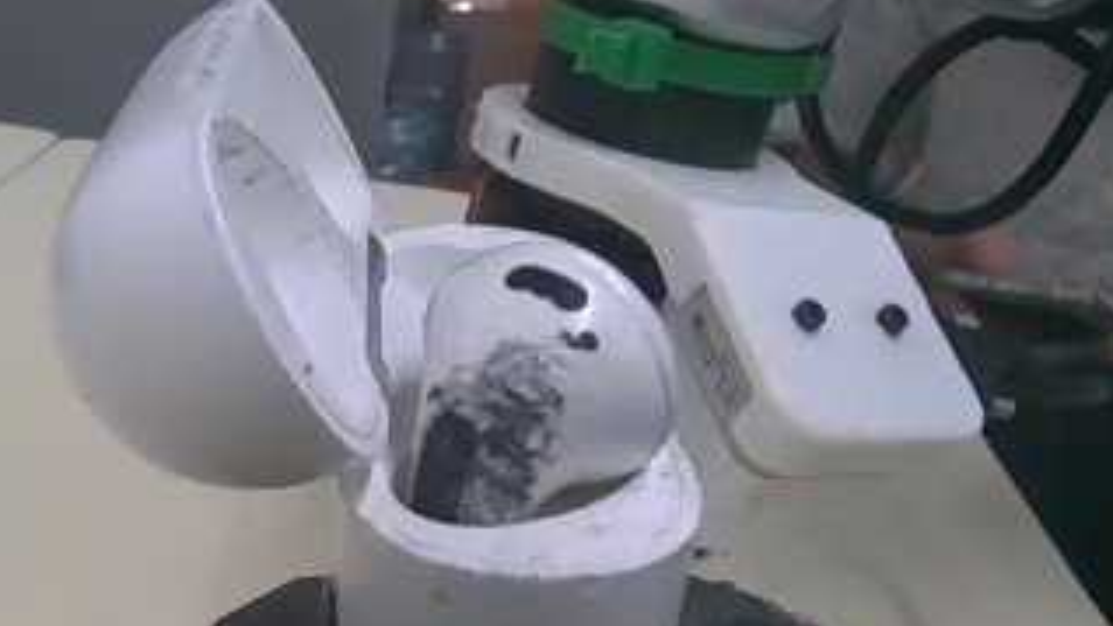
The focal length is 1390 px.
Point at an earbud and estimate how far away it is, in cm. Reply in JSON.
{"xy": [547, 396], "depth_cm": 7.2}
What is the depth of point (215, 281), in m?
0.069
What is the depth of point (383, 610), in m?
0.074
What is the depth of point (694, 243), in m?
0.218
